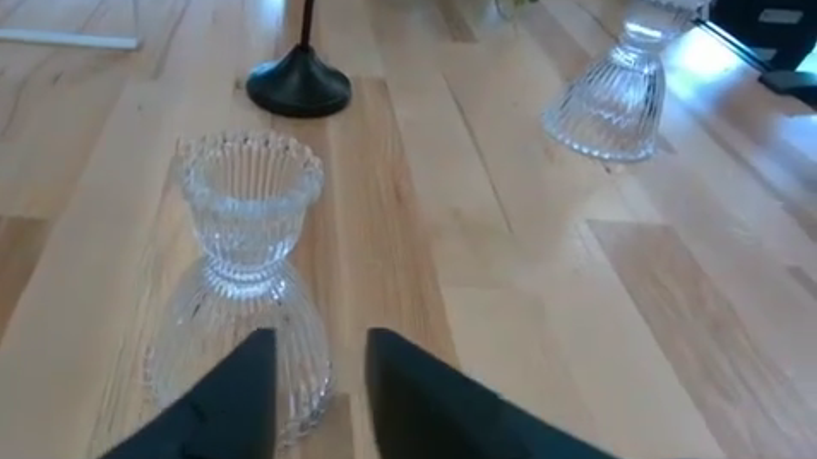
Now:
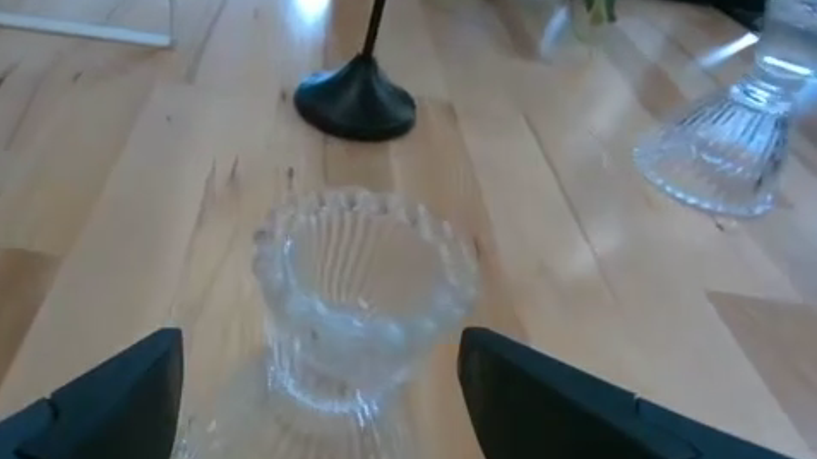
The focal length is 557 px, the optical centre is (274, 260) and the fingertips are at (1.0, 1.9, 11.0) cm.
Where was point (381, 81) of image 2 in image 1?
[318, 65]
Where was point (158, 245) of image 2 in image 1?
[132, 209]
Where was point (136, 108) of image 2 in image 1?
[110, 102]
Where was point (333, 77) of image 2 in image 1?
[277, 66]
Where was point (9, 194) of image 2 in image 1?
[6, 176]
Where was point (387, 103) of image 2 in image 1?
[326, 84]
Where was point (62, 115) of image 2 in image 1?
[46, 111]
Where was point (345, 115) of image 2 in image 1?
[289, 97]
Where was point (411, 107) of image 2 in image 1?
[347, 86]
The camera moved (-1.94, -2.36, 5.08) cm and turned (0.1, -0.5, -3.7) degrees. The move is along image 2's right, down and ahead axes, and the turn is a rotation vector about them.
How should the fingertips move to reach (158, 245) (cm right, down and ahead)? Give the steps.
Match in image 1: (132, 209)
Lens distortion: small
Without the rotation = (132, 209) rotated by (-0.1, 0.5, 3.7) degrees = (141, 201)
Shift in y = 201 - 245 = -44 px
Pixels from centre = 201 - 260 = -59 px
Depth = (focal length * move down - pixels from centre * move ahead) / shift = (557 * (-2.36) - (-59) * 5.08) / (-44) = (-1314.52 - (-299.72)) / (-44) = -1014.8 / (-44) = 23.1 cm
Right of the camera = (x - centre x) * depth / focal length = (158 - 274) * 23.1 / 557 = -4.8 cm
Down from the camera = (y - centre y) * depth / focal length = (245 - 260) * 23.1 / 557 = -0.6 cm
From the fingertips = (right, down, depth) - fingertips = (-4.8, -0.6, 23.1) - (1.0, 1.9, 11.0) = (-5.8, -2.5, 12.1) cm
Between the fingers? no
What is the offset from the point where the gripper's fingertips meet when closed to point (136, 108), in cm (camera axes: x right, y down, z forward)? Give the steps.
Match in image 1: (110, 102)
Lens distortion: small
Without the rotation = (110, 102) rotated by (-0.1, 0.5, 3.7) degrees = (126, 93)
Shift in y = 93 - 108 = -15 px
Pixels from centre = 93 - 260 = -167 px
Depth = (focal length * move down - pixels from centre * move ahead) / shift = (557 * (-2.36) - (-167) * 5.08) / (-15) = (-1314.52 - (-848.36)) / (-15) = -466.16 / (-15) = 31.1 cm
Right of the camera = (x - centre x) * depth / focal length = (136 - 274) * 31.1 / 557 = -7.7 cm
Down from the camera = (y - centre y) * depth / focal length = (108 - 260) * 31.1 / 557 = -8.5 cm
From the fingertips = (right, down, depth) - fingertips = (-7.7, -8.5, 31.1) - (1.0, 1.9, 11.0) = (-8.7, -10.4, 20.1) cm
Between the fingers? no
